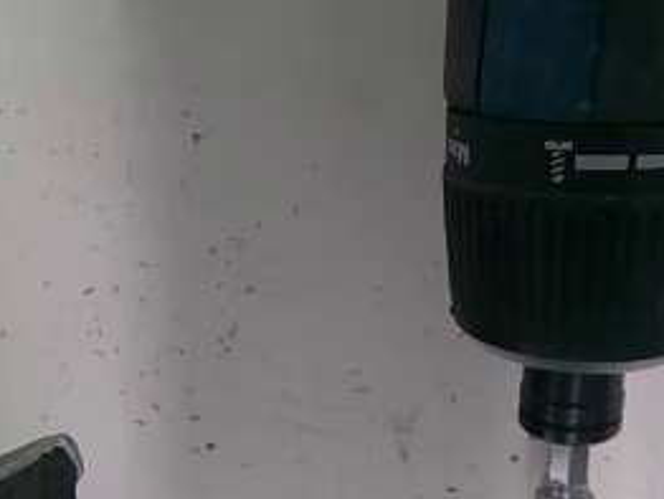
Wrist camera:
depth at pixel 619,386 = 13.0 centimetres
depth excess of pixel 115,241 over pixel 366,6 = 2.6 centimetres
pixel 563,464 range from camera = 13.6 centimetres
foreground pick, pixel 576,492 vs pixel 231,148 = Pixel 576,492
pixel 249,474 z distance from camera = 18.5 centimetres
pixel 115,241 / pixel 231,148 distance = 3.0 centimetres
